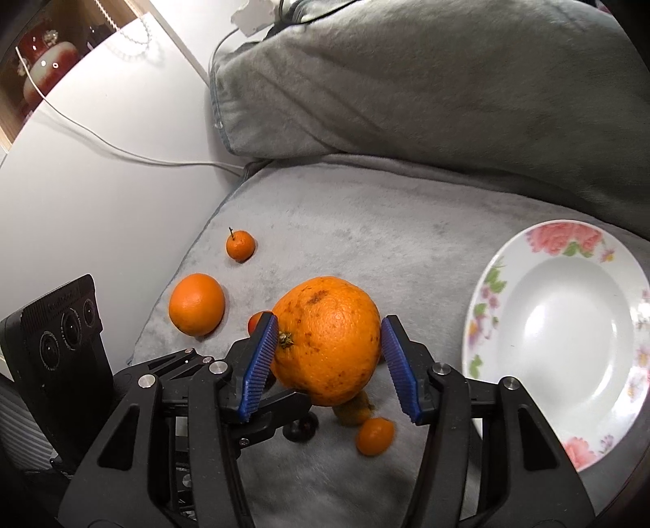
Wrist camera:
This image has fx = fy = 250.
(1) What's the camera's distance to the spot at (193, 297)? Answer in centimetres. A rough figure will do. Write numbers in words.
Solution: Twenty-four centimetres
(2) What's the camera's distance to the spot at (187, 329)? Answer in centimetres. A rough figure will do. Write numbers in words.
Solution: Twenty-three centimetres
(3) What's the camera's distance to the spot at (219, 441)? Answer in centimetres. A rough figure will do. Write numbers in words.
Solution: Five centimetres
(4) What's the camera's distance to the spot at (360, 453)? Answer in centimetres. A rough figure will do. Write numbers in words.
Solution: Thirteen centimetres
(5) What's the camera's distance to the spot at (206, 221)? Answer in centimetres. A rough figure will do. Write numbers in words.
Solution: Forty-one centimetres
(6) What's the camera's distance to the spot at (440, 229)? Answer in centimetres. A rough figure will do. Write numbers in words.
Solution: Twenty-one centimetres
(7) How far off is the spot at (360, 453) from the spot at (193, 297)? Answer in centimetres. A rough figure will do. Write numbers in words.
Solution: Twenty-two centimetres
